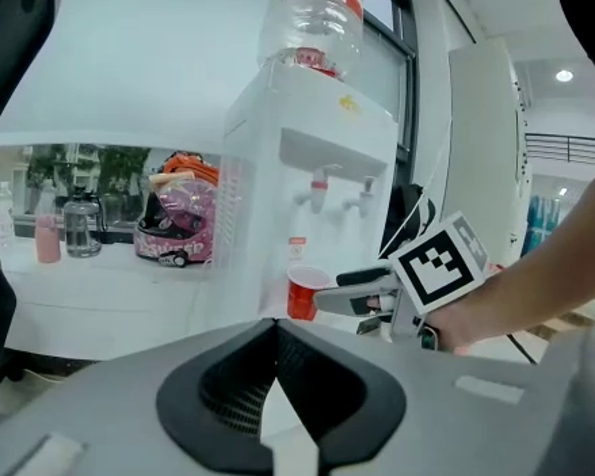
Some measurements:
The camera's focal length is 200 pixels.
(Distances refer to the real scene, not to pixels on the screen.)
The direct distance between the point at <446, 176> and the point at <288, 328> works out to 1448 mm.
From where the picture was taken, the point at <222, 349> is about 77 mm away.
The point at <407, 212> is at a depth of 933 mm.
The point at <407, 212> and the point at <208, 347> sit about 1039 mm from each other.
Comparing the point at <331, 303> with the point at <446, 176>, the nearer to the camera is the point at <331, 303>.
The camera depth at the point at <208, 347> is 77 mm.
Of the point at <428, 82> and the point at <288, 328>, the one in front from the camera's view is the point at <288, 328>.
